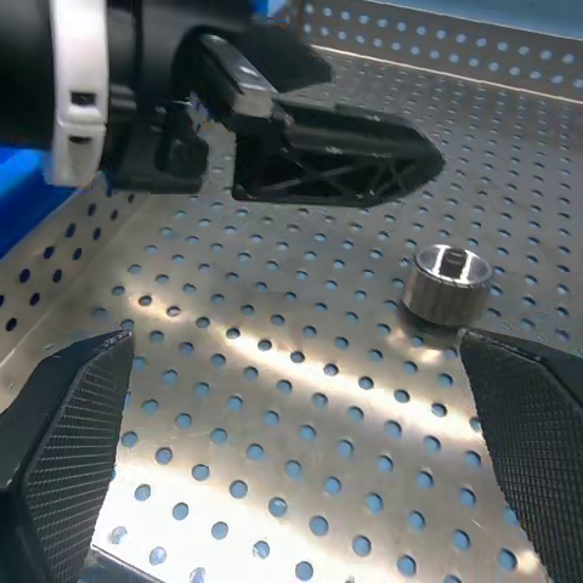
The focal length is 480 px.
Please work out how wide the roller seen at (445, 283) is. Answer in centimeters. 4 cm
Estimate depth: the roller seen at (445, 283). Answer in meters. 0.21 m
